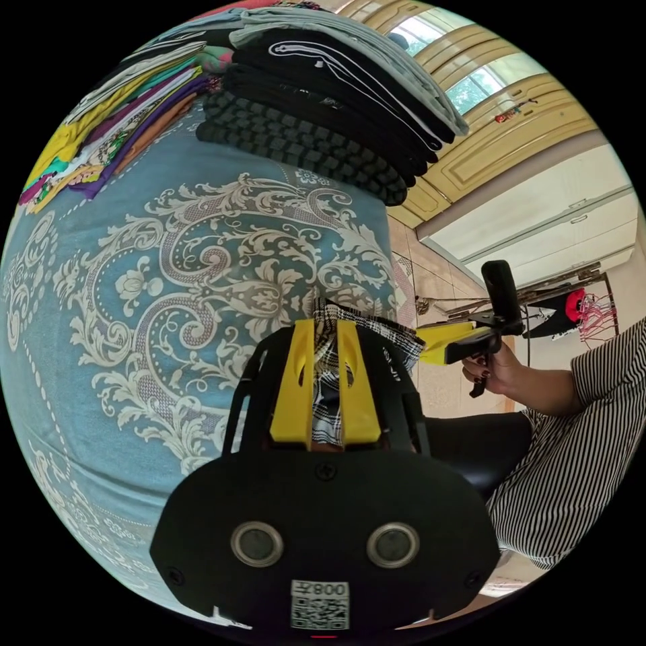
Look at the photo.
i need the depth for the point at (457, 181)
=> 100.8 cm
Does the camera see the point at (369, 285) at a greater distance than the point at (463, 202)? Yes or no?
=> no
Depth reading at the point at (319, 167)?
=> 28.2 cm
Please tell me the depth of the point at (433, 200) as seen from the camera.
=> 127.0 cm
How far away from the viewer does the point at (447, 387) sit?
=> 142.2 cm
